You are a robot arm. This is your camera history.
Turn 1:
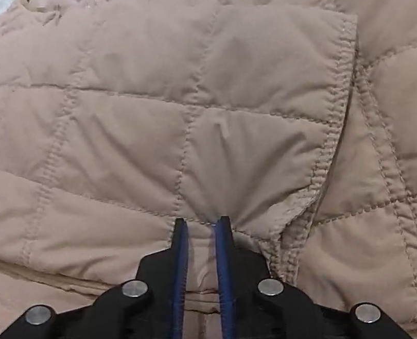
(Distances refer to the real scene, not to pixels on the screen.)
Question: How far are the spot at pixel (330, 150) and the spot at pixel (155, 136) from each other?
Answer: 65 mm

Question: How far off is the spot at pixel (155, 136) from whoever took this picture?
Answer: 121 mm

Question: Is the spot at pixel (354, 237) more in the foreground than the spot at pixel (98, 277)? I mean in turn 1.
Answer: Yes

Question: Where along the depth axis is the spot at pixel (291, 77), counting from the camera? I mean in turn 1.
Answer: 106 mm

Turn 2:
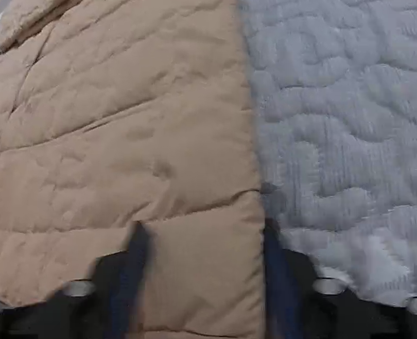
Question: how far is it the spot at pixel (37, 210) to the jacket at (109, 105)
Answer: 80 mm

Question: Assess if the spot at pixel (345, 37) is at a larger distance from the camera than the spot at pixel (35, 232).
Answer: No

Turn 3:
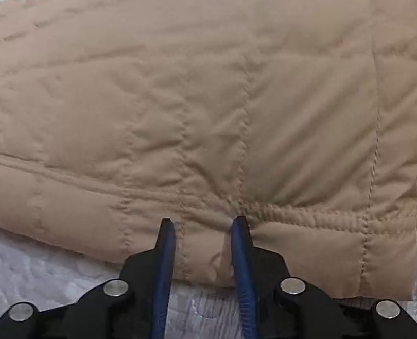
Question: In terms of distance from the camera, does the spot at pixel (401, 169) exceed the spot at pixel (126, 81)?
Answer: No

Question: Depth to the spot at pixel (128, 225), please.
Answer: 141 mm

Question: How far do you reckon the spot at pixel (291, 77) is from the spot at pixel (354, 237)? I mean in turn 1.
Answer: 59 mm

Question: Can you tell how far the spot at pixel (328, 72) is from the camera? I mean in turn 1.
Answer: 99 mm

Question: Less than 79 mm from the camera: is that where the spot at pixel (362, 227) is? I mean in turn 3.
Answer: No

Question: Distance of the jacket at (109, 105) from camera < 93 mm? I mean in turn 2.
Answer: No

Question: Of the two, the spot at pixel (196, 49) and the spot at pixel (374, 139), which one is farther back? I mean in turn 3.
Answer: The spot at pixel (196, 49)

